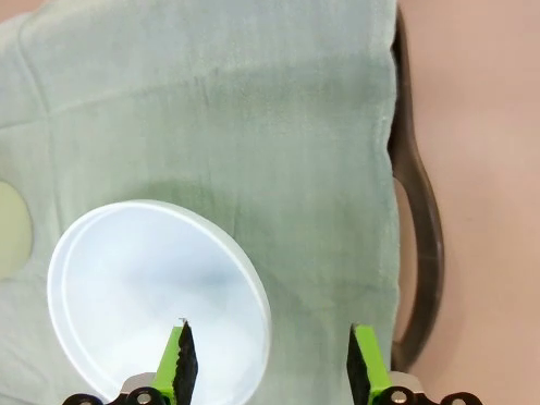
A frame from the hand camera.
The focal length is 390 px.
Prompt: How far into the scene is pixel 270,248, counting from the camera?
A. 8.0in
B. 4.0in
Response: A

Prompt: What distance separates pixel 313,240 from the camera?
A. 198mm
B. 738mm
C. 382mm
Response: A

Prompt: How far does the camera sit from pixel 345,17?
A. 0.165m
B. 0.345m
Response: A

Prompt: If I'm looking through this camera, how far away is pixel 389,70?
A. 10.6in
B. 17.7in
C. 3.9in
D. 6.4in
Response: D

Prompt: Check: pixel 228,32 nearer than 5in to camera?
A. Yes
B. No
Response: B

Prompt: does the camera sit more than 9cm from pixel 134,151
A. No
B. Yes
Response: B

